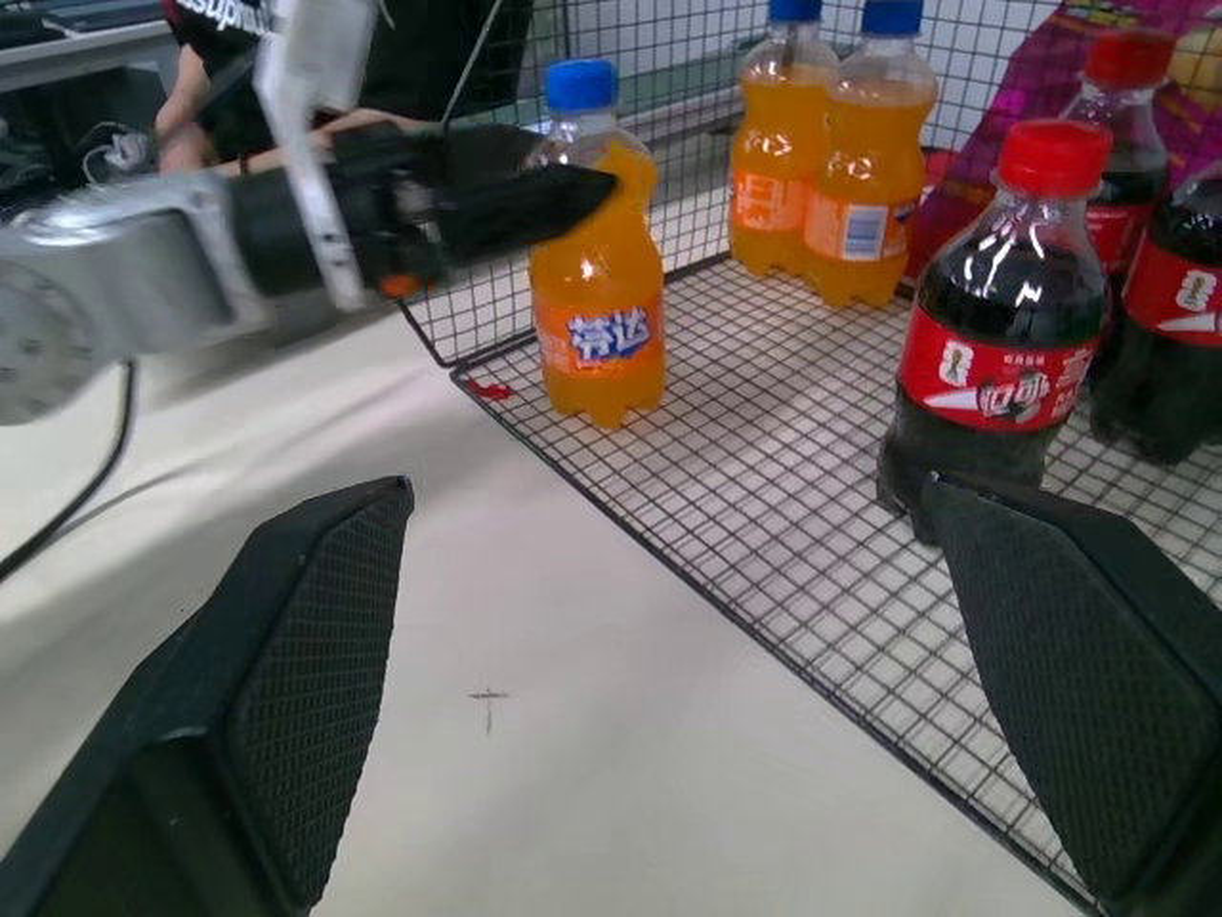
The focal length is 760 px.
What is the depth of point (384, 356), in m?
0.441
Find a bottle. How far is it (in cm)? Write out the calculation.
Pixel: (1012, 297)
Endpoints: (914, 312), (1092, 353)
Size in pixels = √((1092 − 914)² + (353 − 312)²) = 183 px
Actual size ≈ 5.9 cm
Distance = focal length × actual size / size in pixels = 760 × 5.9 / 183 = 24.5 cm
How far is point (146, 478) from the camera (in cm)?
36.3
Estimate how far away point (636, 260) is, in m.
0.337
